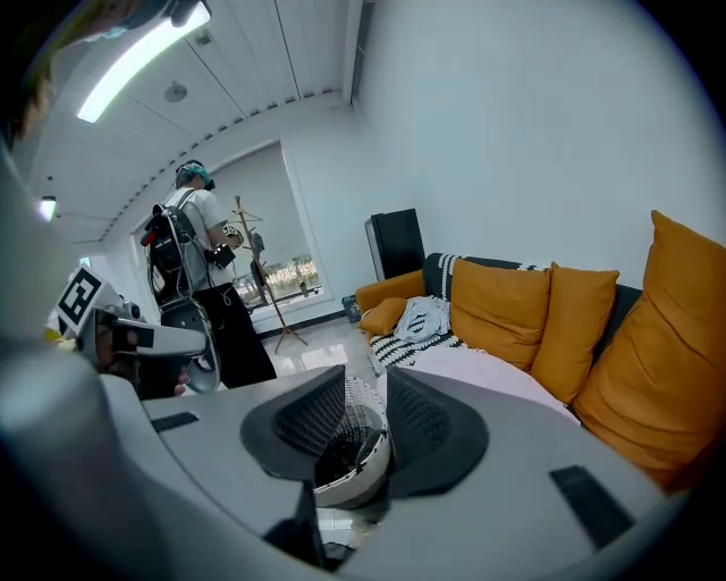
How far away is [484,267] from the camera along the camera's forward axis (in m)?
0.638

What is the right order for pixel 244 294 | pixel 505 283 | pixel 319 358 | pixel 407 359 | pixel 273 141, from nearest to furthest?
pixel 505 283, pixel 407 359, pixel 319 358, pixel 273 141, pixel 244 294

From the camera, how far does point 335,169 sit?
5.797ft

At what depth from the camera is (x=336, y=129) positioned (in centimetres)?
164.3

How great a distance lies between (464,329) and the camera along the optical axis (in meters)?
0.643

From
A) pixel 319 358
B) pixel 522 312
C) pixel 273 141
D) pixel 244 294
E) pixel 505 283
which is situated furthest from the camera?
pixel 244 294

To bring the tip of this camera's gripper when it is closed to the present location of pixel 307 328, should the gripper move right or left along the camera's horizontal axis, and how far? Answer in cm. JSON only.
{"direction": "left", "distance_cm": 70.8}

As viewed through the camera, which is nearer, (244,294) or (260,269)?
(260,269)

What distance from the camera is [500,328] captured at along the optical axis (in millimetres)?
485

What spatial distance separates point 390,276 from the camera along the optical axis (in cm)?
144.7

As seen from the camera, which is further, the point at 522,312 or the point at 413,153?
the point at 413,153

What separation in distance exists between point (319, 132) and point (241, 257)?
1.894 meters

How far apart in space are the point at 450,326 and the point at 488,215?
54.5 centimetres

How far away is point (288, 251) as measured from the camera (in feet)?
6.796

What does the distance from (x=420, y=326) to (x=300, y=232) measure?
5.980ft

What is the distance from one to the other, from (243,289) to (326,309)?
1.263m

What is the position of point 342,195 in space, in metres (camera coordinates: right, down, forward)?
(-0.248, -1.028, 1.842)

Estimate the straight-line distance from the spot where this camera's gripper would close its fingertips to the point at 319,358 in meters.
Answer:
1.523

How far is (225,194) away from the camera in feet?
5.828

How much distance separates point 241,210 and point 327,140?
1294 millimetres

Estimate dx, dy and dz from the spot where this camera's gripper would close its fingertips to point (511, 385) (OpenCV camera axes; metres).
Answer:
(0.380, 0.202, 0.207)

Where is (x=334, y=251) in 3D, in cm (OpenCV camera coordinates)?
(-34.7, -39.3, 198.5)

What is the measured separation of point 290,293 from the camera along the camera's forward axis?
87.83 inches

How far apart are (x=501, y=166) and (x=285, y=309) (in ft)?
7.745

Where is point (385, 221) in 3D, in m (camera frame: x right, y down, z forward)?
(0.176, -0.510, 1.337)

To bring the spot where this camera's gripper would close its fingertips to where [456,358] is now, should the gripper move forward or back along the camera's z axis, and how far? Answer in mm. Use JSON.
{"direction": "forward", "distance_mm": 364}

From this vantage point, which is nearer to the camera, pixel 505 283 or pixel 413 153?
pixel 505 283
